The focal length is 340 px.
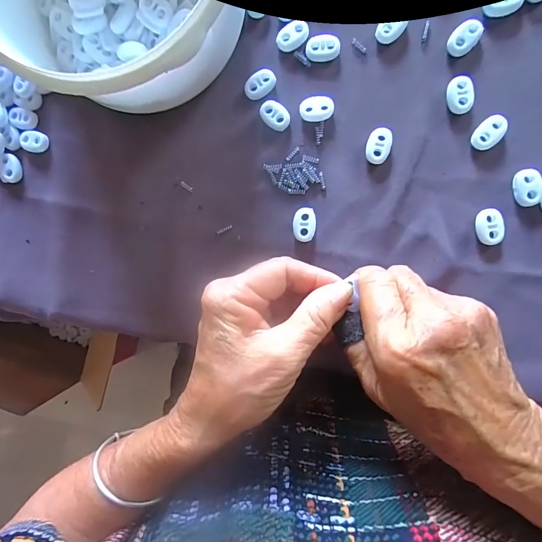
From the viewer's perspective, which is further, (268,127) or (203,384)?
(268,127)

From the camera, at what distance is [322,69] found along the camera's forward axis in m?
0.231

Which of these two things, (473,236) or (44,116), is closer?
(473,236)

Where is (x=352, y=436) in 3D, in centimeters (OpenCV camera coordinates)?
(5.7, 11.6, 23.8)

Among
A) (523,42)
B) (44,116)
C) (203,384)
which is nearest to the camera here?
(203,384)

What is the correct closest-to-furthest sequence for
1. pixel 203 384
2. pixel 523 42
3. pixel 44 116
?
pixel 203 384 < pixel 523 42 < pixel 44 116

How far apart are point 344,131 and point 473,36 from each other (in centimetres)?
9.3

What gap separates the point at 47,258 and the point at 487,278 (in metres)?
0.315

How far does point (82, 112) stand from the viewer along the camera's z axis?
9.88 inches

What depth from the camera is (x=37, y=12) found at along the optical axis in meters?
0.231

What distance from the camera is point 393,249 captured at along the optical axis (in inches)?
8.87

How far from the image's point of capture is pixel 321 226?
23.2 cm

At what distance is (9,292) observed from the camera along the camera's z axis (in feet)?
0.859

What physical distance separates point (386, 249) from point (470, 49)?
0.135m

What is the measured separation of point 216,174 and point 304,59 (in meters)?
0.096

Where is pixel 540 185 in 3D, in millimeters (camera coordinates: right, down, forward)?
(165, -52, 208)

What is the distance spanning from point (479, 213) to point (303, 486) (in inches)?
7.80

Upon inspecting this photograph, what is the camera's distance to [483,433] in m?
0.154

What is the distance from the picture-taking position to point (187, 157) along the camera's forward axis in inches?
9.53

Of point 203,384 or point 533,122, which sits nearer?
point 203,384

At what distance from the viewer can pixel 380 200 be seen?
22.6cm

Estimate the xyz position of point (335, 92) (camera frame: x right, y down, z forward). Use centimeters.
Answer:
(4.3, -12.0, 22.9)

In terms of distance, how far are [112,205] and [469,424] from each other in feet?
0.850
